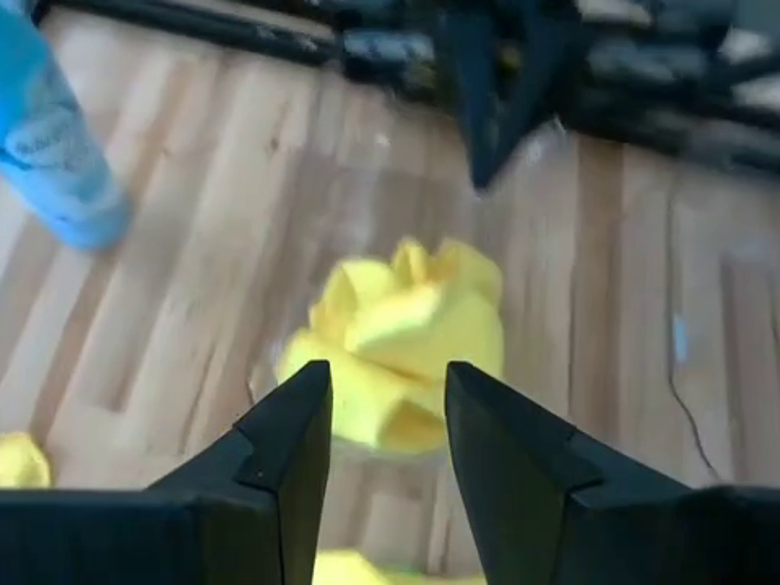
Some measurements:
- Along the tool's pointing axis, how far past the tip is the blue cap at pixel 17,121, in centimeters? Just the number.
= 17.8
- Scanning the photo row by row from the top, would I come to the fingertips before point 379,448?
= yes
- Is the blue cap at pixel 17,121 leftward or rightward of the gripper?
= left
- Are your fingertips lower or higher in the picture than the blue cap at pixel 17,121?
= lower
